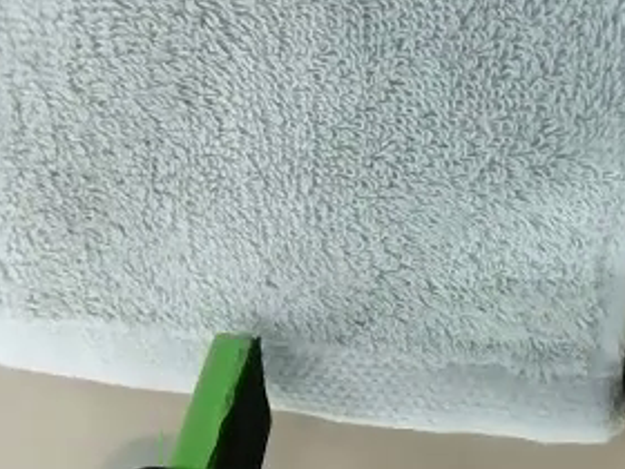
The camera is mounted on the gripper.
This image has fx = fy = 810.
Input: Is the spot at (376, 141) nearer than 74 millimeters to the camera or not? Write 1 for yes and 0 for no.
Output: 0
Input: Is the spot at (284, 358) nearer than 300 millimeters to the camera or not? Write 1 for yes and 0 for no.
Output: 1
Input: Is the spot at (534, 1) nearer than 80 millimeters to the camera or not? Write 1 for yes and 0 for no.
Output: 0
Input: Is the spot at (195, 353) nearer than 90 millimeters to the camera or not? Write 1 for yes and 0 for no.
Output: 0
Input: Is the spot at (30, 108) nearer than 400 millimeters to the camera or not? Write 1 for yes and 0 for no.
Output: 1
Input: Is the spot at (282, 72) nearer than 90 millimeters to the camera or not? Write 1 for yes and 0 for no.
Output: 0
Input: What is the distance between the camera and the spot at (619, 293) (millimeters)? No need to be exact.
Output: Depth: 138 millimeters.
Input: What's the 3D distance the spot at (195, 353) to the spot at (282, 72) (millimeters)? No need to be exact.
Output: 67 millimeters or so.
